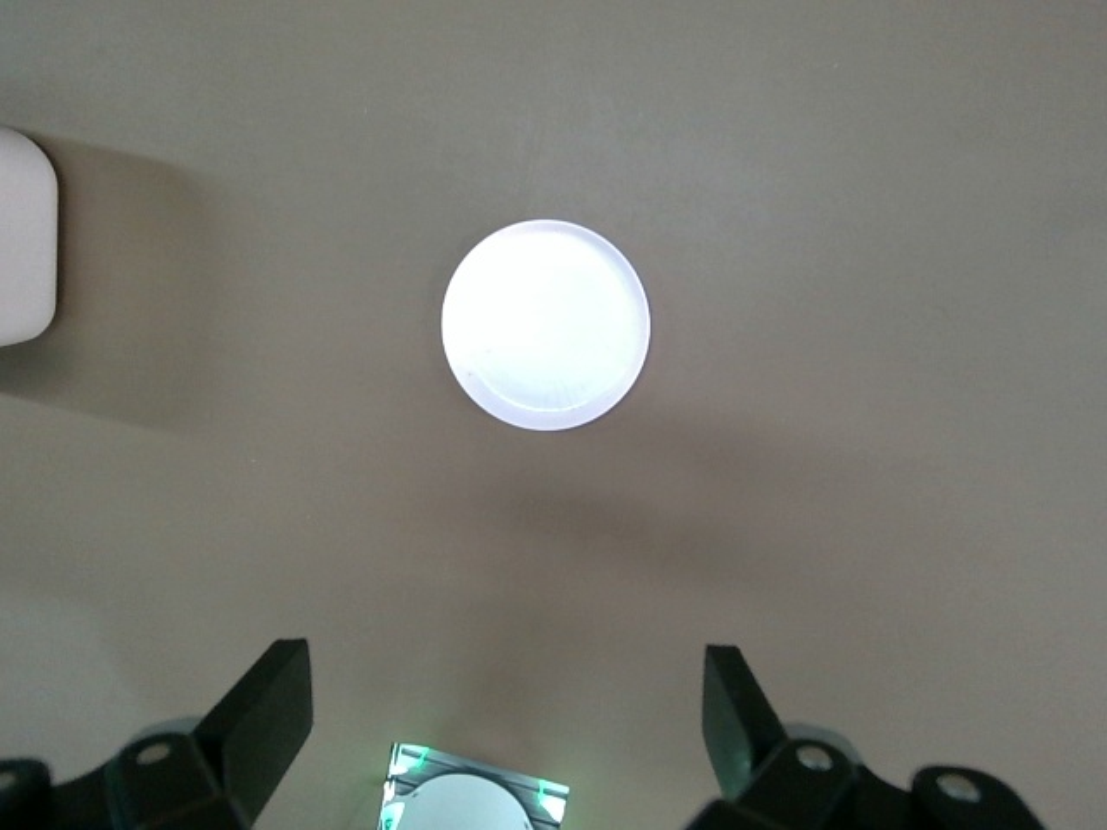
I'd like to know the width of the pink plate.
Answer: 0.187 m
